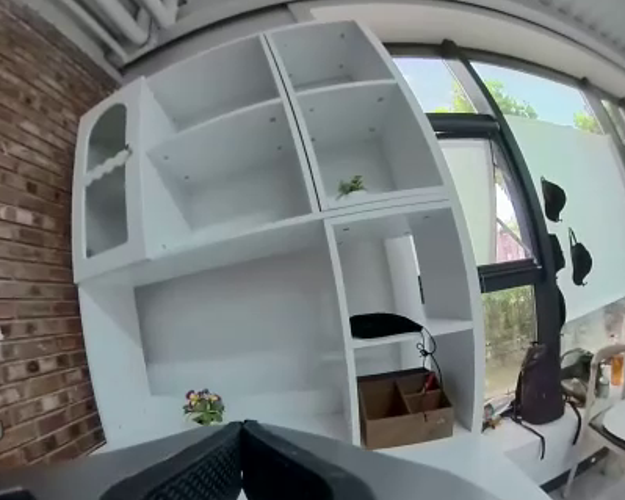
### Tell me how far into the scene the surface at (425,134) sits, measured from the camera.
The camera is 52.4 centimeters from the surface at (425,134).

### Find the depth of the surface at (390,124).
It's roughly 66.6 centimeters from the lens.

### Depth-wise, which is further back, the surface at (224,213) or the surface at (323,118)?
The surface at (224,213) sits farther back.

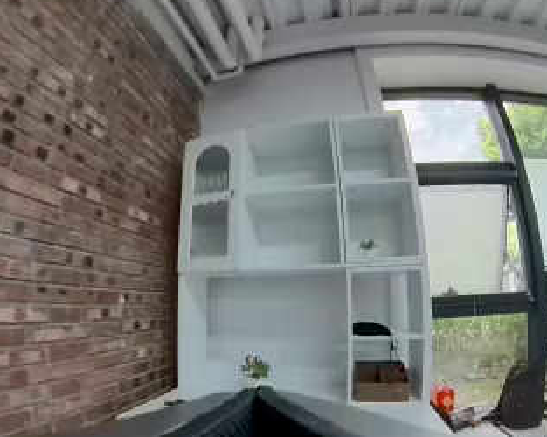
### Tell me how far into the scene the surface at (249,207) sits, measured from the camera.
The camera is 117.1 centimeters from the surface at (249,207).

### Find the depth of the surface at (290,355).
It's roughly 115.6 centimeters from the lens.

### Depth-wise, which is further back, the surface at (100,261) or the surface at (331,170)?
The surface at (331,170) sits farther back.

